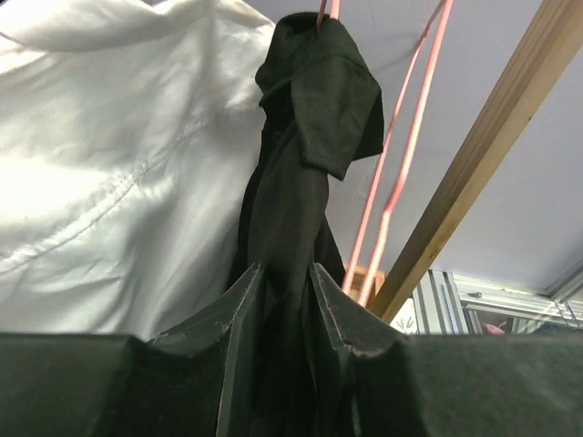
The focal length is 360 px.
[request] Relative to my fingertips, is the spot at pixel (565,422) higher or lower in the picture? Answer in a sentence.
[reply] The spot at pixel (565,422) is lower in the picture.
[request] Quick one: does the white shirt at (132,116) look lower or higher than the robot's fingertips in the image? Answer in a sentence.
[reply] The white shirt at (132,116) is higher in the image.
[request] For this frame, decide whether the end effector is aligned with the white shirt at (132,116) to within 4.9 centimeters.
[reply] no
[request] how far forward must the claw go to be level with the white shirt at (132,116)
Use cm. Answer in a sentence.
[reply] The forward distance from the fingertips along the approach axis to the white shirt at (132,116) is 13.5 centimeters.
